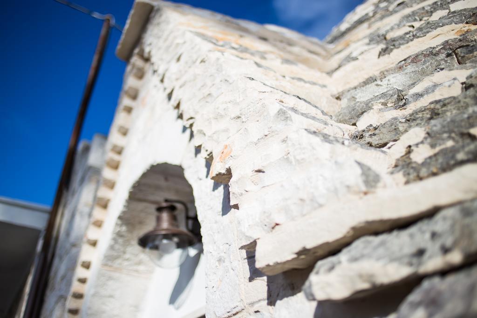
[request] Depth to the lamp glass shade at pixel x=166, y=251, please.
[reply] The camera is 191 cm from the lamp glass shade at pixel x=166, y=251.
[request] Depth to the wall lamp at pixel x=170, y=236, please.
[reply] The camera is 191 cm from the wall lamp at pixel x=170, y=236.
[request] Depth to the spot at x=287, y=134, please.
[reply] The camera is 119 cm from the spot at x=287, y=134.
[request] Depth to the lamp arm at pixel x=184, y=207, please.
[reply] The camera is 203 cm from the lamp arm at pixel x=184, y=207.
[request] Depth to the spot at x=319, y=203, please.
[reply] The camera is 107 cm from the spot at x=319, y=203.
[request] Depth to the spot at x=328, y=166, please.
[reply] The camera is 109 cm from the spot at x=328, y=166.
